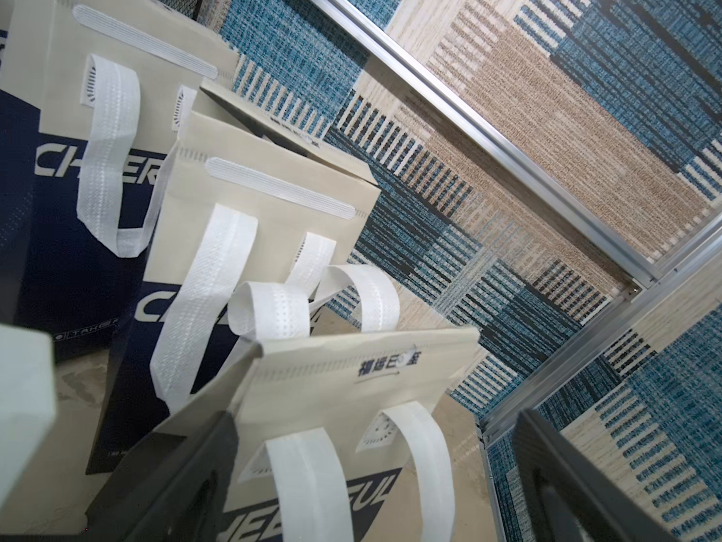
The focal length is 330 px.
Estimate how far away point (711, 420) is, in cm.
38.7
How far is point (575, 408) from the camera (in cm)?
54.8
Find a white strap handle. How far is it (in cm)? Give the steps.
Location: (303, 458)
Edge pixels: (278, 496), (345, 482)
Span in the image = √((345 - 278)² + (496 - 482)²) = 68 px
Actual span ≈ 2.6 cm
Distance = focal length × actual span / span in the image = 330 × 2.6 / 68 = 12.6 cm
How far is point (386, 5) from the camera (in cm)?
46.6
